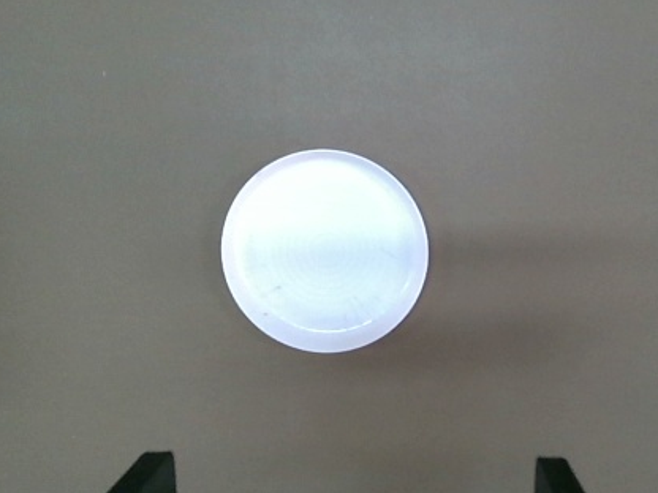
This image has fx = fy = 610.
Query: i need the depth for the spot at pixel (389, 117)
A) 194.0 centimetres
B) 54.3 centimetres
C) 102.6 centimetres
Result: B) 54.3 centimetres
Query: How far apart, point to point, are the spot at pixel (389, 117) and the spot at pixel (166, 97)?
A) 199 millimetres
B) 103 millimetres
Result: A) 199 millimetres
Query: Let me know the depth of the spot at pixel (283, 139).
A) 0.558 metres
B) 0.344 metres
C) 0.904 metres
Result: A) 0.558 metres
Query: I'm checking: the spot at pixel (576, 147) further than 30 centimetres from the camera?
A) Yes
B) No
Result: A) Yes
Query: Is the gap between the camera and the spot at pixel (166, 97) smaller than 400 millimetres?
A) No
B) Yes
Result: A) No
